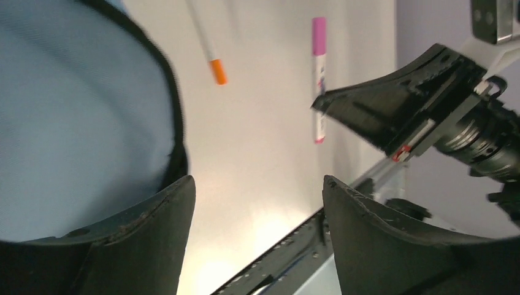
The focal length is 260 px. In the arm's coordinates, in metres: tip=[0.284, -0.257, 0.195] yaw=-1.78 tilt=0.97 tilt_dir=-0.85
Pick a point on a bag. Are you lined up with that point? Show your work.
Bag: at (73, 123)
Where the gripper would land if lowered straight down: (173, 153)
Gap right in the picture ≈ -0.073 m
Gap up in the picture ≈ 0.031 m
Picture right, in the arm's axes = (cos(yaw), sin(yaw)) = (cos(-1.78), sin(-1.78)) = (-0.208, -0.978)
Picture up, in the arm's axes = (-sin(yaw), cos(yaw)) = (0.978, -0.208)
Move = gap right · picture right + gap up · picture up = -0.073 · (-0.208, -0.978) + 0.031 · (0.978, -0.208) = (0.046, 0.065) m
Goal = tip + move = (0.284, -0.257) + (0.046, 0.065) = (0.330, -0.192) m
Length of the move = √(0.046² + 0.065²) = 0.080 m
Lined up (within 0.02 m)? 0.080 ≥ 0.02, so no
